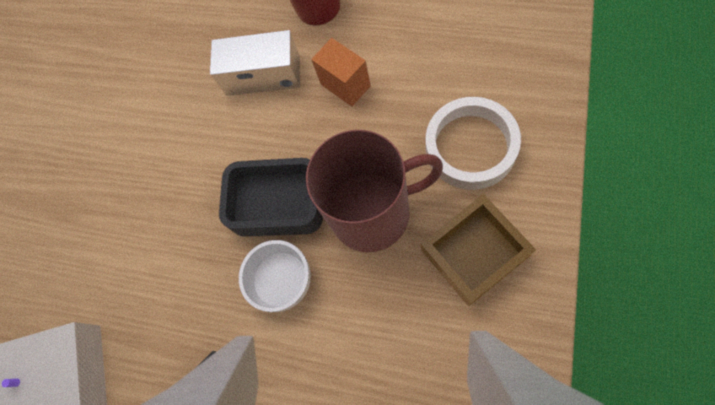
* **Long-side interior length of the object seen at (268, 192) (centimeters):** 8.8
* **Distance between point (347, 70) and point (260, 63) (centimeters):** 10.0
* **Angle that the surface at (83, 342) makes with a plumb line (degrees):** 0
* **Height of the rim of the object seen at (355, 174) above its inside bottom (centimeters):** 10.5
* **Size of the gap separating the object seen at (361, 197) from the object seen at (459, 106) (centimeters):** 1.6
